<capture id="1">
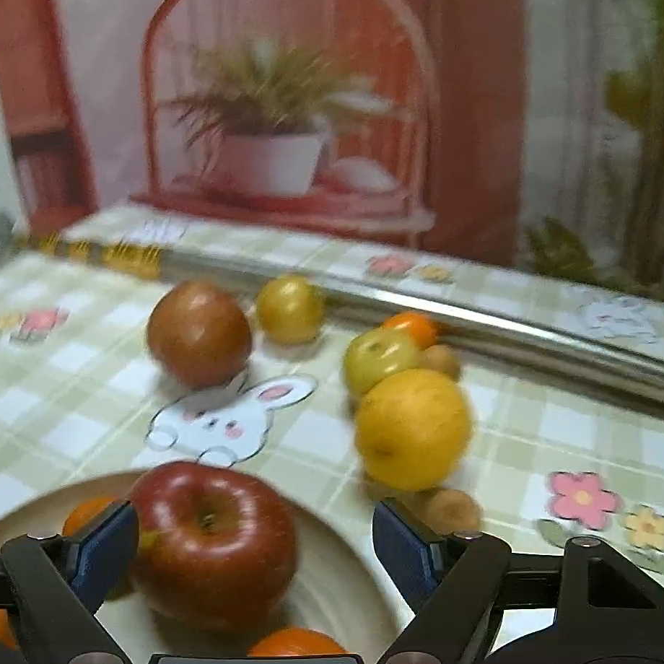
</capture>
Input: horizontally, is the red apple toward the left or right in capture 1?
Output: left
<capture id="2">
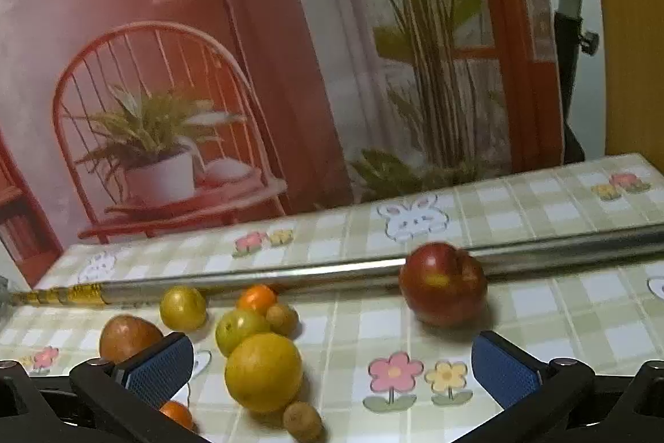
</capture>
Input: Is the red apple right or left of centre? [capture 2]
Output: right
